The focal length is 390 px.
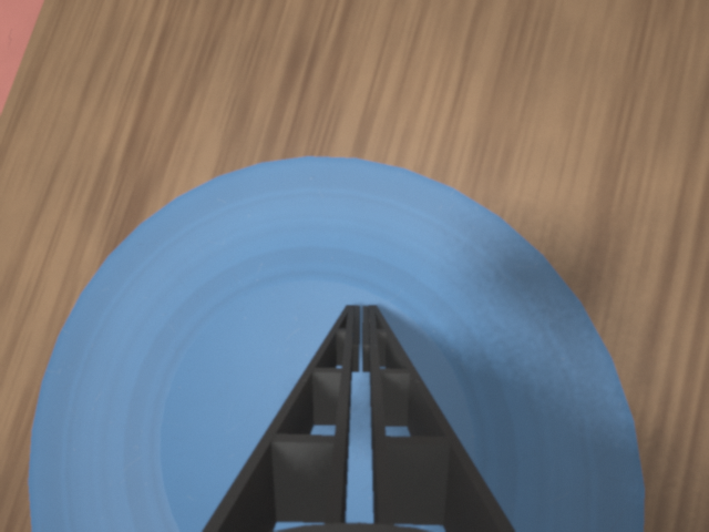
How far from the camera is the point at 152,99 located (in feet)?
0.68

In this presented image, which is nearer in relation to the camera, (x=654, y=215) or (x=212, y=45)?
(x=654, y=215)

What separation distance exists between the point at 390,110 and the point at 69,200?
171 mm

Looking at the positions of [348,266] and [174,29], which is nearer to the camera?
[348,266]

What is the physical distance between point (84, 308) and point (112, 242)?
4.0 centimetres

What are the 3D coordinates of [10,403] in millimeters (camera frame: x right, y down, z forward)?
(-170, 68, 195)

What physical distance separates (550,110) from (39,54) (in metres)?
0.27

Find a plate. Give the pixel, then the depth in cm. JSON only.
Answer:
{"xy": [260, 309], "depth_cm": 17.4}

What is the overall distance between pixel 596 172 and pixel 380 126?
9.2 cm

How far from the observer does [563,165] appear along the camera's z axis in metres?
0.16

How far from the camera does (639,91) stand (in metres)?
0.16

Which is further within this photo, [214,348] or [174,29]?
[174,29]

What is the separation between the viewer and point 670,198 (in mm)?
154

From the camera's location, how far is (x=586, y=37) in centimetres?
16.9

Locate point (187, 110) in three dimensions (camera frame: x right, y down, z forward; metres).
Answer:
(-0.085, -0.079, 0.201)

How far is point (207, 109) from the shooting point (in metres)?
0.20

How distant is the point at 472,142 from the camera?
0.17m

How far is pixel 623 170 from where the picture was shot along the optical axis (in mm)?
159
